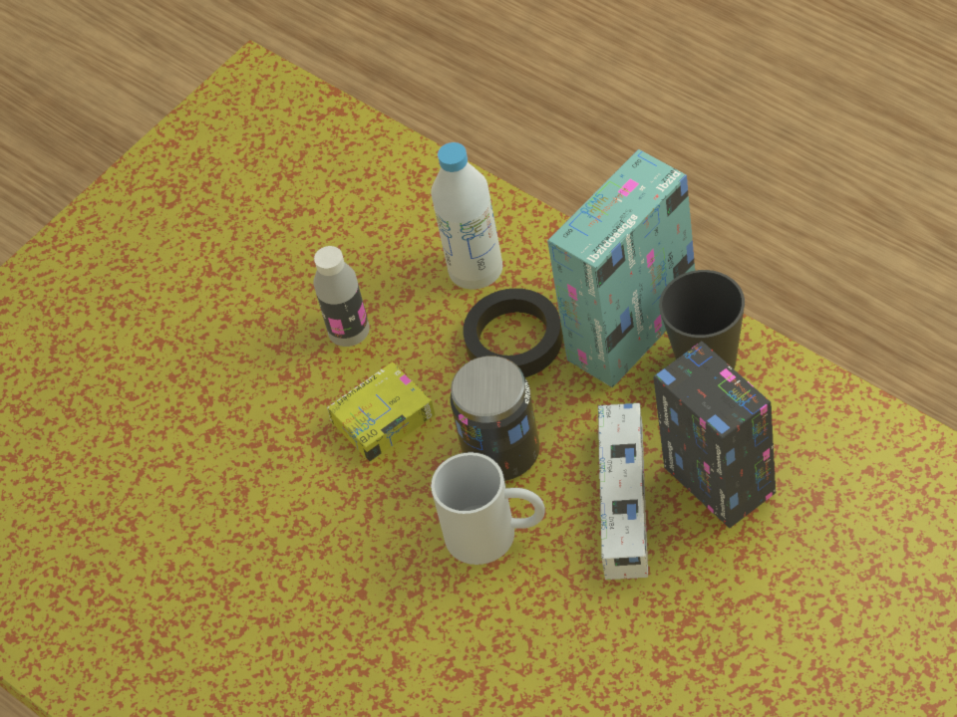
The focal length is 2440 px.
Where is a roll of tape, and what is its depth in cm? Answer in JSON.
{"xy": [515, 305], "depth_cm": 265.2}
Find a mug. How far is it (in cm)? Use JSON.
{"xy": [478, 508], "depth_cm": 251.2}
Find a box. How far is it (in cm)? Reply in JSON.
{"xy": [716, 433], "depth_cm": 233.9}
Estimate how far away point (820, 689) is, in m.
2.343
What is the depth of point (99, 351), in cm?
270.4
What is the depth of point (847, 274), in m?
3.518
